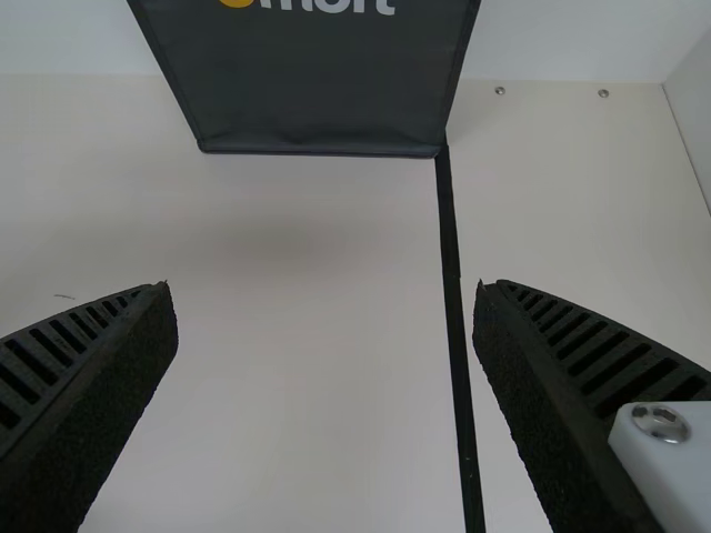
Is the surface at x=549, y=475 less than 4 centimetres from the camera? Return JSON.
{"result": false}
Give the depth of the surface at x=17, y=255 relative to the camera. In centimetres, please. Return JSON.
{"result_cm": 47.1}
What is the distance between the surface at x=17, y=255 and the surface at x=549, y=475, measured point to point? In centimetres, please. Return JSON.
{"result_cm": 56.8}
